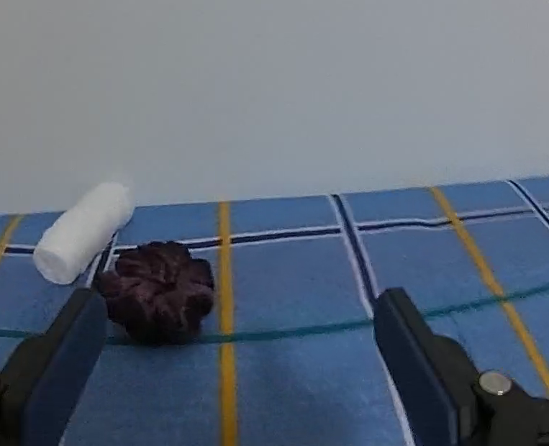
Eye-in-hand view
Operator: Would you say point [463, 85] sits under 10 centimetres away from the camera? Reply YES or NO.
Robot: NO
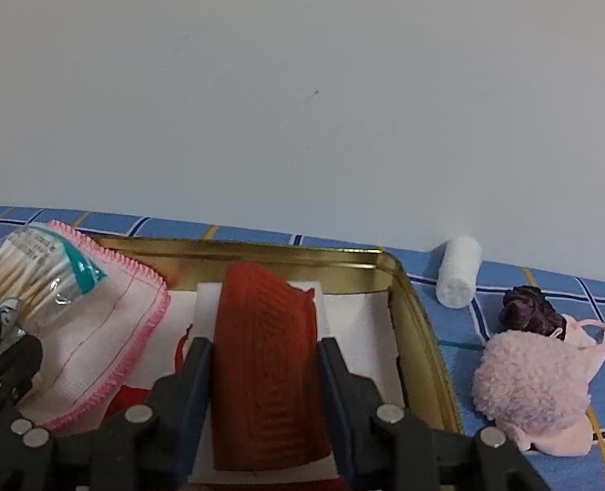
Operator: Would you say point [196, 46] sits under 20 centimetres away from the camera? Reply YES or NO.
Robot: NO
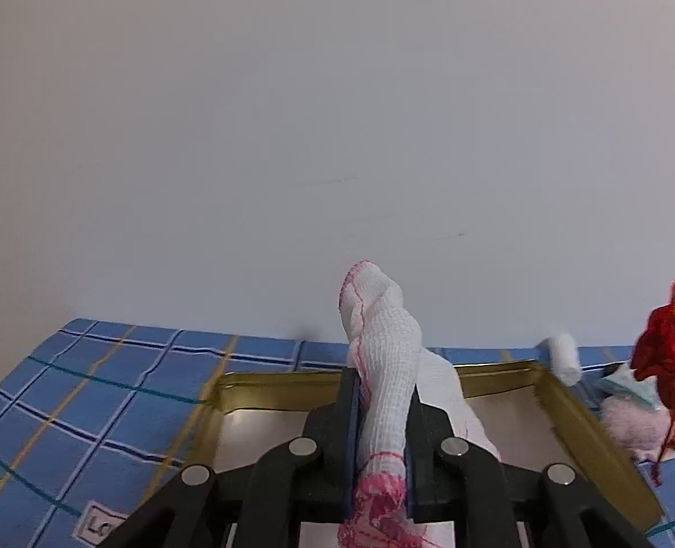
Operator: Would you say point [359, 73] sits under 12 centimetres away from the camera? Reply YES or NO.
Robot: NO
